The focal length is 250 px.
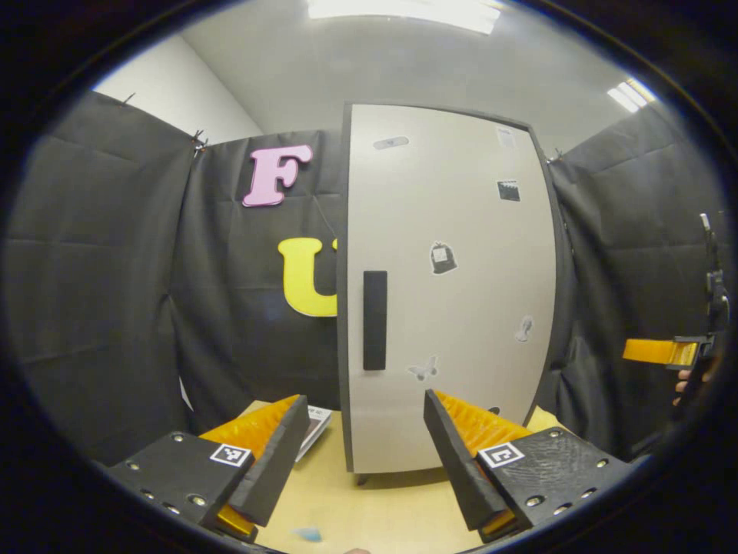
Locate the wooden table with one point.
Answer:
(383, 512)

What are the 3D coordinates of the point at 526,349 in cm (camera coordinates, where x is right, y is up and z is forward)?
(28.8, -14.9, 36.4)

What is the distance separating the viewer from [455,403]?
0.12m

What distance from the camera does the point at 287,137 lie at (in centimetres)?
102.5

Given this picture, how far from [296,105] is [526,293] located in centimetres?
307.6

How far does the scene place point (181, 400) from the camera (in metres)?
0.67

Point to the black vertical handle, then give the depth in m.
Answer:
[374,319], 0.336 m

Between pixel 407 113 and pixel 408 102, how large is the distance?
0.04 m

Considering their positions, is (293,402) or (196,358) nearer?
(293,402)

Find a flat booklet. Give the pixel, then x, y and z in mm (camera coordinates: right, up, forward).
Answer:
[316,422], at (-163, -515, 628)

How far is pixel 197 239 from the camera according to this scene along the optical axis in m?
0.87

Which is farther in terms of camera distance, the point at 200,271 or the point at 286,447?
the point at 200,271

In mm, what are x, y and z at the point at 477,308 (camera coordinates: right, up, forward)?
(173, -57, 363)

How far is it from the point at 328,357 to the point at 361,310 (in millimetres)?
645

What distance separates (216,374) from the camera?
0.83 metres

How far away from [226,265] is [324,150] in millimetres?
744

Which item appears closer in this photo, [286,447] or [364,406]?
[286,447]

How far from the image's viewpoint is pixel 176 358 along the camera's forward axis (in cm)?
73.8

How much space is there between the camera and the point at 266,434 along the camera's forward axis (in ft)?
0.29

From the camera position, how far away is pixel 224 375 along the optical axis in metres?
0.84
